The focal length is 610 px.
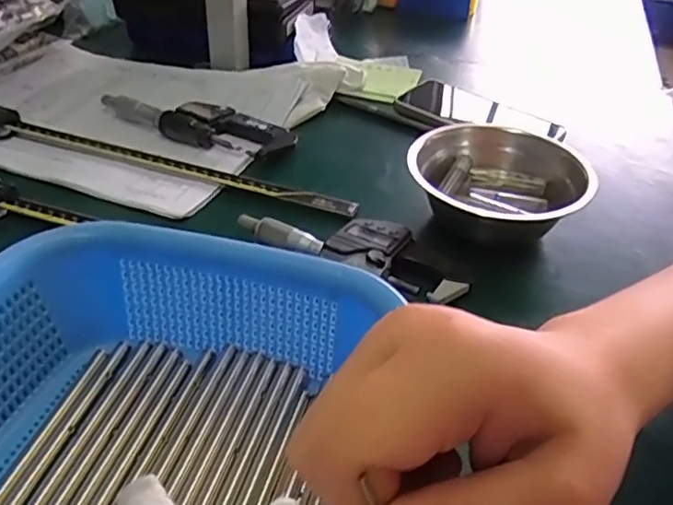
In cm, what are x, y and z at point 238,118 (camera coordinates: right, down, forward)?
(-8.4, -11.5, 53.0)

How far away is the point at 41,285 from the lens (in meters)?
0.311

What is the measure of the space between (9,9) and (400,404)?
60.5cm

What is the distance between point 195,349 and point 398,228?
0.154 metres

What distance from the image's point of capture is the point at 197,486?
0.273m

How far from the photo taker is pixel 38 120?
1.763 ft

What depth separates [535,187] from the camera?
1.492ft

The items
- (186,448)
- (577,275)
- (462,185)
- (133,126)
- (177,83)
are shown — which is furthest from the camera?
(177,83)

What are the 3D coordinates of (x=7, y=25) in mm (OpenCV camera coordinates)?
(-300, -208, 571)

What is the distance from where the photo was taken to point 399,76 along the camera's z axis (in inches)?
25.26

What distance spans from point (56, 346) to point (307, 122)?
313 mm

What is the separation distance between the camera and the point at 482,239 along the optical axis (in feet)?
1.387

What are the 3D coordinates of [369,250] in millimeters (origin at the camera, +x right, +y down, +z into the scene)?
(21, -1, 388)

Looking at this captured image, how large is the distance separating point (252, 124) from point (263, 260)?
0.824 ft

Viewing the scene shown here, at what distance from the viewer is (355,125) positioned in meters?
0.566

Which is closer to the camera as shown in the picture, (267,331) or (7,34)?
(267,331)

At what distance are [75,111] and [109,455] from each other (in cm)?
36.8

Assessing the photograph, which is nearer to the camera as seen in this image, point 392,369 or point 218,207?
point 392,369

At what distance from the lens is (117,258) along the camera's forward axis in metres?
0.319

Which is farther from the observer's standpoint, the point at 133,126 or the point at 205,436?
the point at 133,126

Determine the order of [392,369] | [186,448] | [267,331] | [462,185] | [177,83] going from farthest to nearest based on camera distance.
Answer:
[177,83] > [462,185] > [267,331] > [186,448] > [392,369]

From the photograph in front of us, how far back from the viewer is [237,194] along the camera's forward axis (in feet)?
1.525

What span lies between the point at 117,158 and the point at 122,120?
2.52 inches
